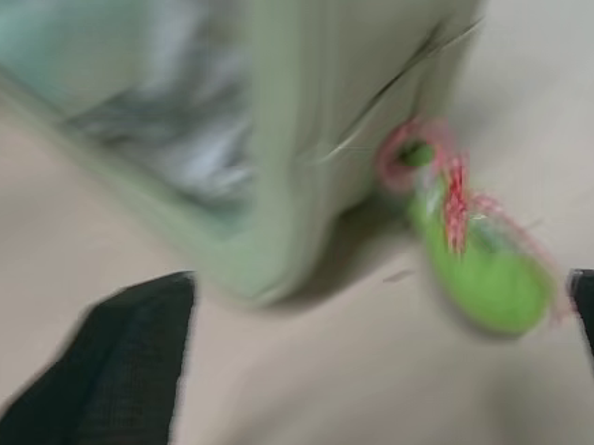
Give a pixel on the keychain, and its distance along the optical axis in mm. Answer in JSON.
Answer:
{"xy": [484, 267], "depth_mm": 163}

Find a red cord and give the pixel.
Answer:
(454,183)

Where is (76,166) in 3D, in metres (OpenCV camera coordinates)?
(-0.090, -0.023, 0.226)

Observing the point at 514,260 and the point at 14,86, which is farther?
the point at 14,86

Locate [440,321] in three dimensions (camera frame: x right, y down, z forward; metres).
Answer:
(0.049, 0.034, 0.180)

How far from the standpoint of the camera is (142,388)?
0.244ft

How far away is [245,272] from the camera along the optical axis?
0.181 m

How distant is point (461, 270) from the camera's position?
166 millimetres

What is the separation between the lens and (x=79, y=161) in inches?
8.76

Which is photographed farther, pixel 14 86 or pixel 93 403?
pixel 14 86

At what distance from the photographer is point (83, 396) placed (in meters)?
0.062

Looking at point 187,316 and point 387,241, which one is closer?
point 187,316

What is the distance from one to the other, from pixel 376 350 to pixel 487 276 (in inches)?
1.69

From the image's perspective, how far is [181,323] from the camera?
95 mm

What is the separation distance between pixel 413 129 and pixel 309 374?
0.087 meters

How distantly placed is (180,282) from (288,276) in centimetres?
7.7

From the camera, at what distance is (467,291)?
0.165 meters

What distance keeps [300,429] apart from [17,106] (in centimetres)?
18.9

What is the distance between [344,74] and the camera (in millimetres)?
123
